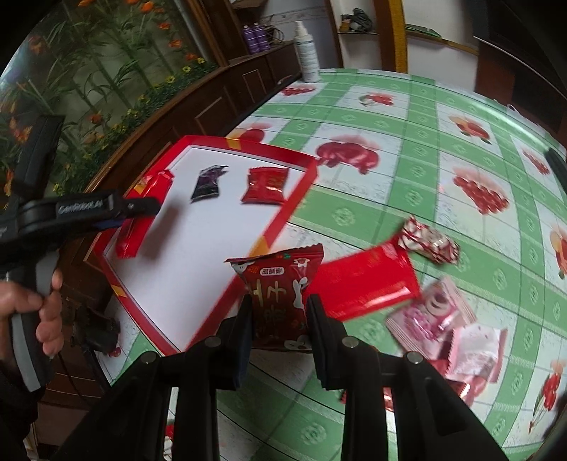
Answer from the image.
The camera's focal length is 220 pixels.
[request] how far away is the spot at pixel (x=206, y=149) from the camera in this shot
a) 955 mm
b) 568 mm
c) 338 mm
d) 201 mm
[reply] c) 338 mm
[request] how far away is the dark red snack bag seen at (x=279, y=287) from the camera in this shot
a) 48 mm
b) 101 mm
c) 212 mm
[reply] b) 101 mm
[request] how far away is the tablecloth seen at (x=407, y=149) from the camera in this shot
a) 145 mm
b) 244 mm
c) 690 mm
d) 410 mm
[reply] b) 244 mm
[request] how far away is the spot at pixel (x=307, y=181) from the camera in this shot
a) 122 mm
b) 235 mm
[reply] b) 235 mm
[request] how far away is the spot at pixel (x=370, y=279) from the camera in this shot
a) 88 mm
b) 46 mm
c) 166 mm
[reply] c) 166 mm
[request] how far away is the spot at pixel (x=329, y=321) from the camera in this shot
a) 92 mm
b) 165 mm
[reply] a) 92 mm
